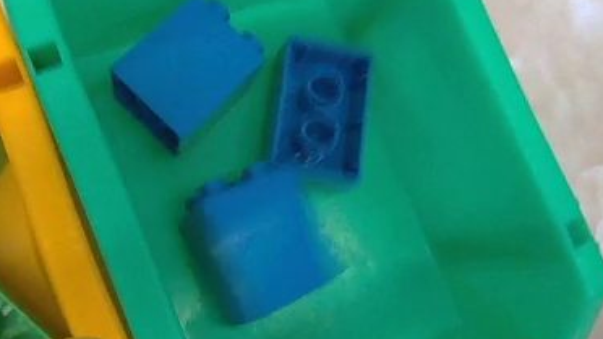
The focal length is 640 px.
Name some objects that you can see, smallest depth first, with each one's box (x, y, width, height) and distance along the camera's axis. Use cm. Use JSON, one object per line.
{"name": "blue toy brick", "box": [186, 164, 151, 159], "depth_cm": 19.4}
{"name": "blue toy brick", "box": [272, 39, 99, 143], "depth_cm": 22.0}

